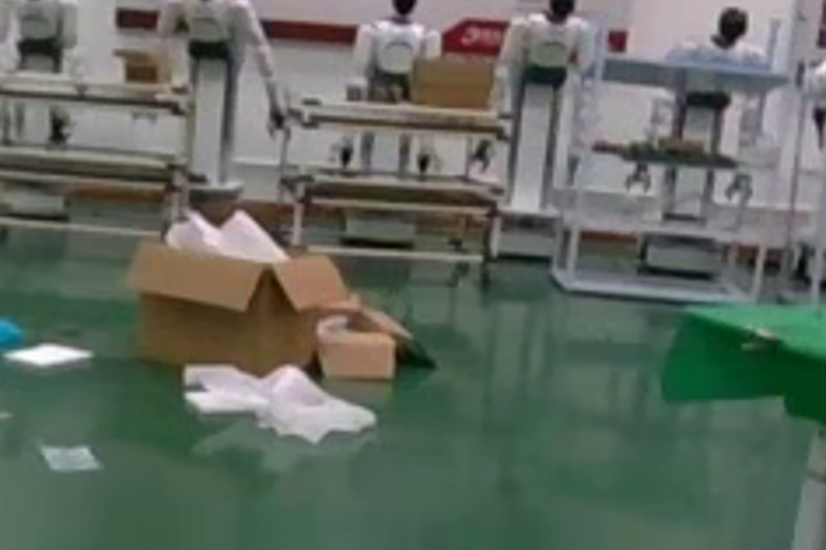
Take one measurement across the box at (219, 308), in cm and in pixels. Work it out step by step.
Actual size ≈ 58.4 cm
Edges: (143, 302), (317, 317)
Apparent size = √((317 − 143)² + (317 − 302)²) = 175 px
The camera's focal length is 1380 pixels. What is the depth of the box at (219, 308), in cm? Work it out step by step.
Distance from the camera = focal length × actual size / apparent size = 1380 × 58.4 / 175 = 460.5 cm
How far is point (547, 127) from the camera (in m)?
6.484
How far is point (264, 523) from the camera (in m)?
3.369
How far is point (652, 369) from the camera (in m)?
4.848
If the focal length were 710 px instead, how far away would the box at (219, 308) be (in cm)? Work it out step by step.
Distance from the camera = focal length × actual size / apparent size = 710 × 58.4 / 175 = 236.9 cm
